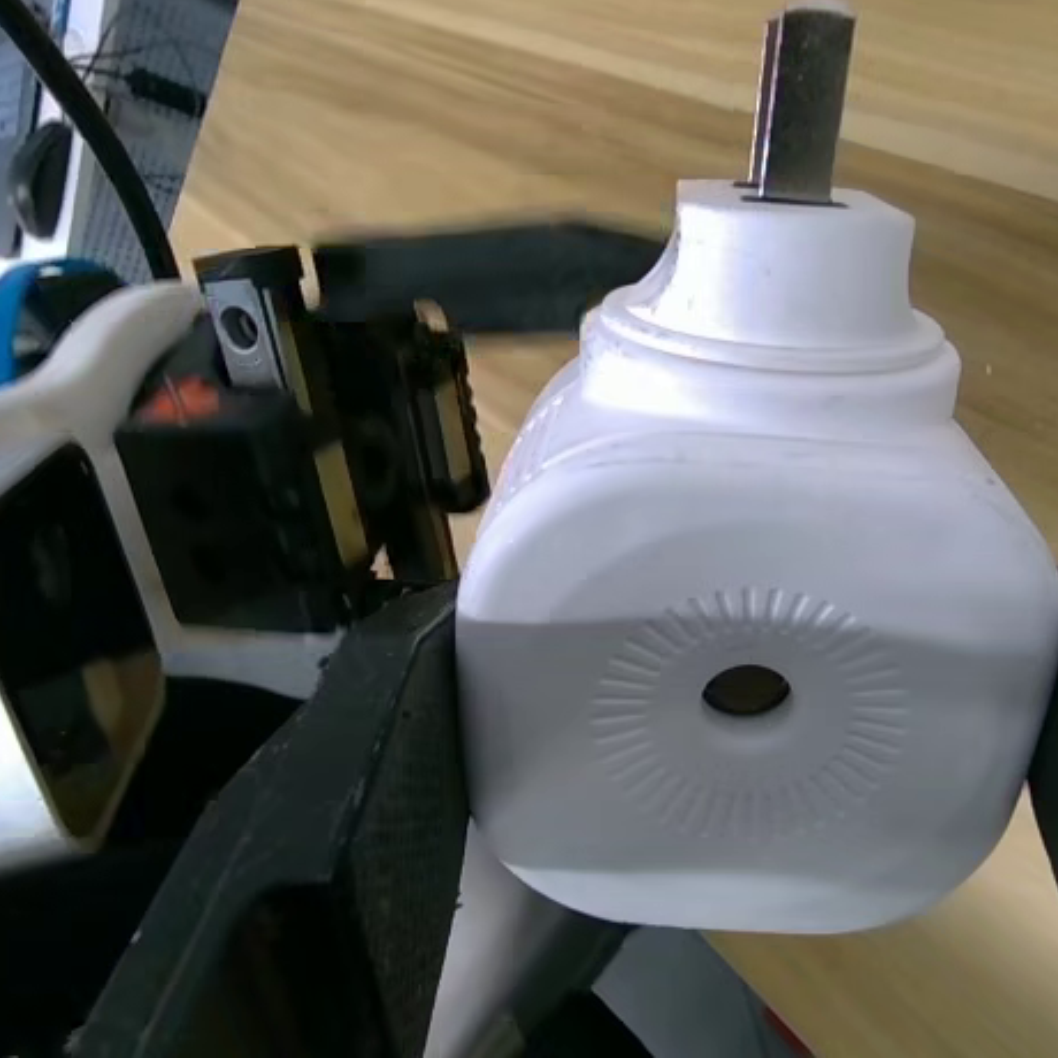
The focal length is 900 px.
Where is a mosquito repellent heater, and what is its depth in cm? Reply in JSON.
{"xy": [755, 668], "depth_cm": 8.4}
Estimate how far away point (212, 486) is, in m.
0.122
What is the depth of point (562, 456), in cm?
7.7
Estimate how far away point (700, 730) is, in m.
0.085
